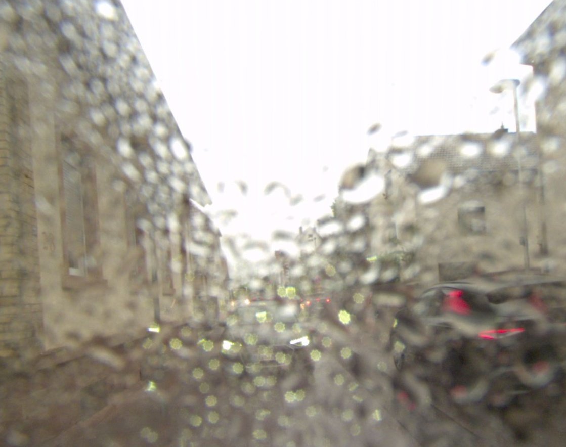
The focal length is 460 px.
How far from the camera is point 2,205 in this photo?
434cm

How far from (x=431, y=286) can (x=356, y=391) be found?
14694 mm

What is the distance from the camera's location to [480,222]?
22.1 m

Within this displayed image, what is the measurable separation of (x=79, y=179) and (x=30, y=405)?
3362 millimetres

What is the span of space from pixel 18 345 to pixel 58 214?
1851 millimetres

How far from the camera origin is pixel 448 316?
598 centimetres

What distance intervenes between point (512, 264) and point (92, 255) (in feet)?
66.1

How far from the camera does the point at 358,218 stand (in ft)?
96.6

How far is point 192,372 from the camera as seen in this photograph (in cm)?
1018

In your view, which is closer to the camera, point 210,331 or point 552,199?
point 552,199

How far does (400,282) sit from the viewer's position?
24.0 meters

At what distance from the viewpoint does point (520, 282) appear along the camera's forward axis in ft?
38.4

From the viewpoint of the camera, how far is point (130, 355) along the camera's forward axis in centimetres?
759

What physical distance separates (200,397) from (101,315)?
2.21 metres

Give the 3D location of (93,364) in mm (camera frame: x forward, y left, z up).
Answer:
(5944, 2509, -1885)

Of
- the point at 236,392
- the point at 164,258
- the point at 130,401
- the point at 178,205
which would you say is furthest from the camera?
the point at 178,205

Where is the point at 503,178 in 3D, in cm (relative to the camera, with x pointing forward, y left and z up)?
(2206, -1040, 197)

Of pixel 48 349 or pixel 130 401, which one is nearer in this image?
pixel 48 349

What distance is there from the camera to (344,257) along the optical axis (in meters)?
29.6

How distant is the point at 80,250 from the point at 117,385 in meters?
2.12

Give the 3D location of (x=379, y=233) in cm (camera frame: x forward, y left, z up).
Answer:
(2763, -579, -73)

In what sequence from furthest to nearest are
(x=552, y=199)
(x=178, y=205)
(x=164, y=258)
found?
(x=178, y=205)
(x=164, y=258)
(x=552, y=199)

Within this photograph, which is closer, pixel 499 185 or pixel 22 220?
pixel 22 220
